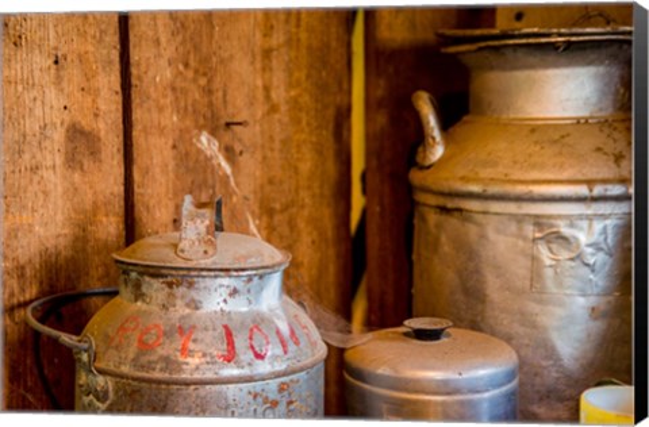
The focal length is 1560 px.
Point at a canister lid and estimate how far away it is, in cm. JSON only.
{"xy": [530, 37], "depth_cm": 176.2}
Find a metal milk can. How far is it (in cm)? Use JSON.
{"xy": [534, 208], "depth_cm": 174.3}
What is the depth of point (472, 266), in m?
1.795
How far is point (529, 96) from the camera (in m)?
1.802
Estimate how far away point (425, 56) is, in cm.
202.5
